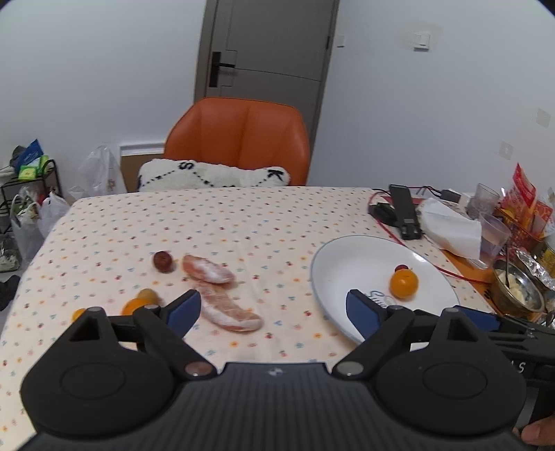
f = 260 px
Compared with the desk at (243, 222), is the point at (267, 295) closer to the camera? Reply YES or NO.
YES
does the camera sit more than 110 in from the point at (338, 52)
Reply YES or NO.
NO
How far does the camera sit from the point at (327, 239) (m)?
Depth: 0.419 m.
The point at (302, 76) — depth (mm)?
That's 1543 mm.
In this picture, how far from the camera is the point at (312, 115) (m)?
Around 1.739 m.
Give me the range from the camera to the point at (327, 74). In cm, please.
I'd estimate 156.4 cm.
